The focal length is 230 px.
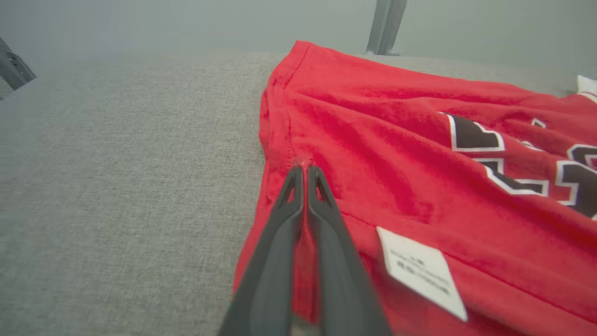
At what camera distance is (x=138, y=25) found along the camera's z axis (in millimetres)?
526

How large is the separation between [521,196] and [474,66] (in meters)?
0.224

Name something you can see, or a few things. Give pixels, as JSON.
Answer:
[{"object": "white label", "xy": [421, 271]}]

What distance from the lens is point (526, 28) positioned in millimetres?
531

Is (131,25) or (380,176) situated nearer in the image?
(380,176)

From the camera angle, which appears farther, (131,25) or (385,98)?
(131,25)

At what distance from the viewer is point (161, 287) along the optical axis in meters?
0.105

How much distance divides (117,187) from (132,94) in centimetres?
11.2

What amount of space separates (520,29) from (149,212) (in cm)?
83.2

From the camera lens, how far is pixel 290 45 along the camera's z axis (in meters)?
0.565

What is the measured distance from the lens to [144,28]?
530mm

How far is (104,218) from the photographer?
12.6 centimetres

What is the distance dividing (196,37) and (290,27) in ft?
0.757

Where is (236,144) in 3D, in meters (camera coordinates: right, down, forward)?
(-0.044, -0.011, 0.164)

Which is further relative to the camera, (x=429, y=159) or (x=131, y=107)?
(x=131, y=107)

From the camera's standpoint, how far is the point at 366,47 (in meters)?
0.572

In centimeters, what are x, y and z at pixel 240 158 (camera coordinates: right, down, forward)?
(-3.9, -0.1, 15.5)

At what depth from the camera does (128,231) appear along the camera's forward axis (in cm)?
12.2
